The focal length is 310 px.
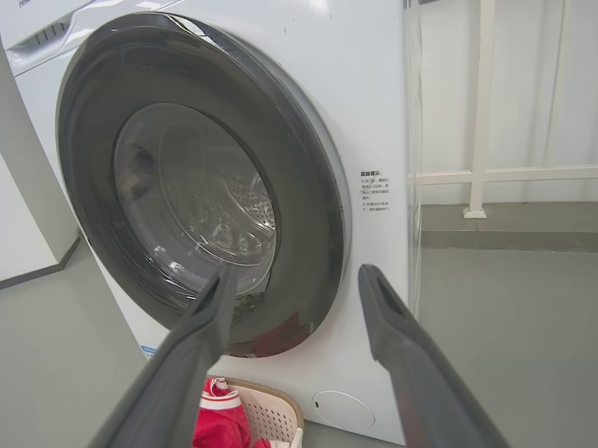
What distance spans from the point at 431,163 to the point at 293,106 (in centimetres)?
86.8

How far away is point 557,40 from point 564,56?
0.160ft

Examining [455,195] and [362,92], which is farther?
[455,195]

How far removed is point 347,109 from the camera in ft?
0.995

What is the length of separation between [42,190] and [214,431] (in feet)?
5.112

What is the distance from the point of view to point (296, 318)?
0.378 metres

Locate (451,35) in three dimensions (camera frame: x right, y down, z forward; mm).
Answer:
(422, -525, 850)

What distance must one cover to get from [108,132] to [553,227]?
1.172 metres

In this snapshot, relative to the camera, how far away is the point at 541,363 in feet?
1.984

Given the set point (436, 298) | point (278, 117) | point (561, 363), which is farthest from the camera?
point (436, 298)

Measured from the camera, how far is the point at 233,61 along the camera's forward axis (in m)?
0.267

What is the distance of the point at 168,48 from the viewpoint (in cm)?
29.2

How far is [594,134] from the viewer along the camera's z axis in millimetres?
881

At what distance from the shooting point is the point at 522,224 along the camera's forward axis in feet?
3.227

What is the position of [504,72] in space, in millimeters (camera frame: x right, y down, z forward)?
(593, -438, 886)

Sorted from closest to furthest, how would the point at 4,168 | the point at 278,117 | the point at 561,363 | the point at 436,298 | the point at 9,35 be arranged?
1. the point at 278,117
2. the point at 9,35
3. the point at 561,363
4. the point at 436,298
5. the point at 4,168

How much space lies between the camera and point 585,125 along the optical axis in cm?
87.9

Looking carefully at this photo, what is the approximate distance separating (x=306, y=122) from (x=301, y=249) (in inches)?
5.23

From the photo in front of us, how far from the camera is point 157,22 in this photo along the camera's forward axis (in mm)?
291

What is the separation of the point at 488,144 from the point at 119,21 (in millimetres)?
1037

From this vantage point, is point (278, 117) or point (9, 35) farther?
point (9, 35)

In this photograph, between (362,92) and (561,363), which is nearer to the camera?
(362,92)

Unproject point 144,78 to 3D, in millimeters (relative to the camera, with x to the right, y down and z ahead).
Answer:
(-171, -161, 329)
